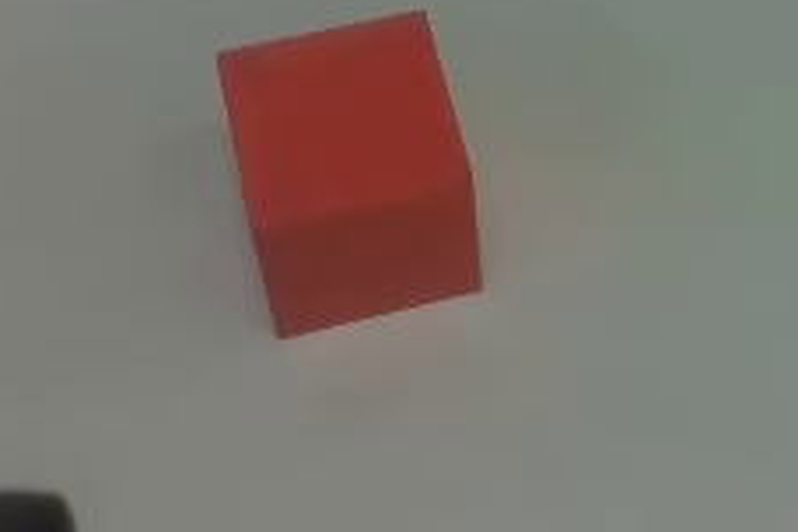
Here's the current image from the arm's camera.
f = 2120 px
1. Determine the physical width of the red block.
4.0 cm.
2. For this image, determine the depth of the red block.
37.9 cm.
